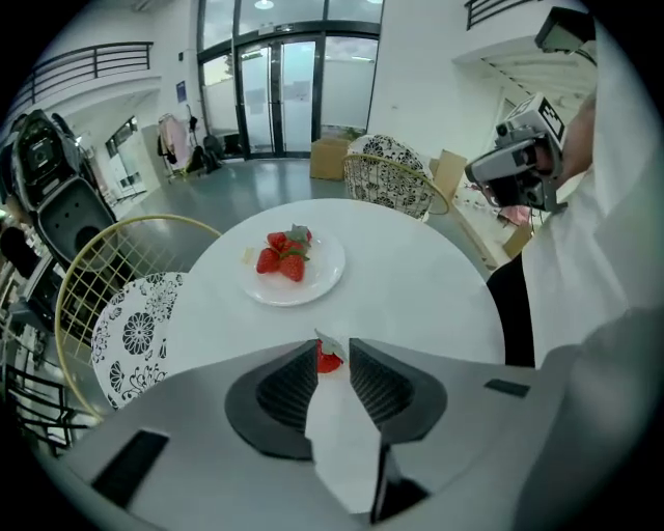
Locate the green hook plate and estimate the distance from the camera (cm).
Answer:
no green hook plate in view
Is the plate located more distant from the camera compared to the surface at (x=397, y=276)? Yes or no?
Answer:
no
